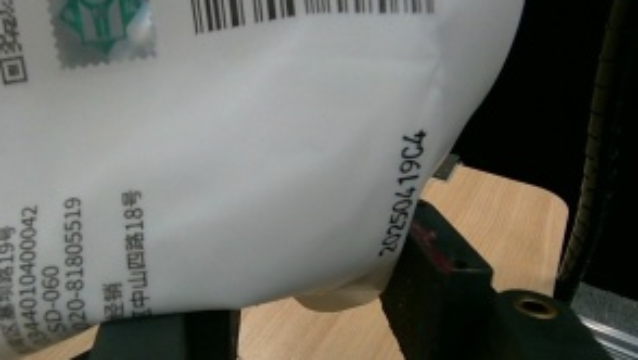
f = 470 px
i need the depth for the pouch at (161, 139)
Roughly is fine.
About 2 inches.
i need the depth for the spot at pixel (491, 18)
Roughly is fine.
About 3 inches.
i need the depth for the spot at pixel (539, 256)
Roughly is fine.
About 12 inches.
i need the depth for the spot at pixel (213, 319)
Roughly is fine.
About 3 inches.
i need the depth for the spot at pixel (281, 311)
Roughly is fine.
About 10 inches.
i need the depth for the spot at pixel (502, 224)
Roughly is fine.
About 13 inches.
